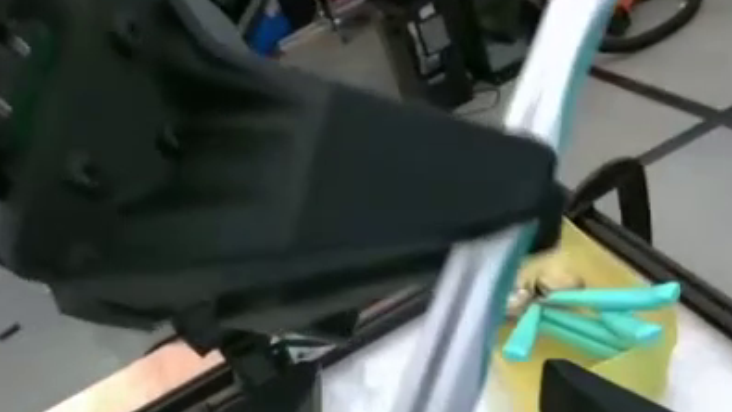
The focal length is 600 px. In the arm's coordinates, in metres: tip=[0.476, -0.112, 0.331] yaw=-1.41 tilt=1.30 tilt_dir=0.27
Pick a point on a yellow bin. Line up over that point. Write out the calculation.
Yellow bin: pixel (634, 370)
Going straight down, the gripper lands at: (429, 382)
Offset right in the image ≈ 0.077 m
Offset up in the image ≈ 0.228 m
Image right, in the arm's axes = (cos(yaw), sin(yaw)) = (cos(-1.41), sin(-1.41)) = (0.160, -0.987)
Image up, in the arm's axes = (-sin(yaw), cos(yaw)) = (0.987, 0.160)
Move = offset right * image right + offset up * image up = 0.077 * (0.160, -0.987) + 0.228 * (0.987, 0.160) = (0.237, -0.040) m
New position = tip + move = (0.476, -0.112) + (0.237, -0.040) = (0.713, -0.152) m
Distance to move = sqrt(0.237^2 + (-0.040)^2) = 0.240 m
Lined up already (within 0.02 m)? 0.240 >= 0.02, so no
